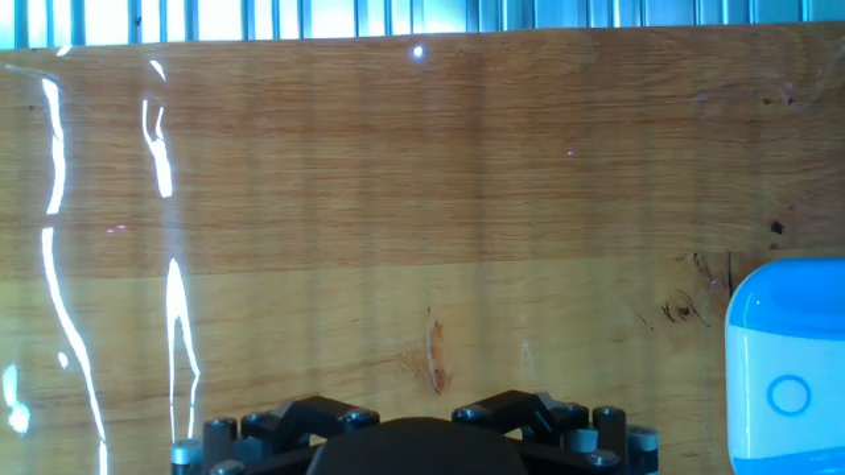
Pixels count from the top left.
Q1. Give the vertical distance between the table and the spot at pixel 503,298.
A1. 0 millimetres

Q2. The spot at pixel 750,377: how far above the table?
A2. 30 millimetres

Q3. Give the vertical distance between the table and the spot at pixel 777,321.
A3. 30 millimetres

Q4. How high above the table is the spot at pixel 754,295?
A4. 25 millimetres

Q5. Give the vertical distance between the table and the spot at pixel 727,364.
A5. 18 millimetres

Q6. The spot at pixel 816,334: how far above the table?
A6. 34 millimetres

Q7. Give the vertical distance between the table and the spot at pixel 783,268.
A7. 24 millimetres

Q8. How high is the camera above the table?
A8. 425 millimetres

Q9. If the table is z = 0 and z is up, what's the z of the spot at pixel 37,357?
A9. 0 millimetres

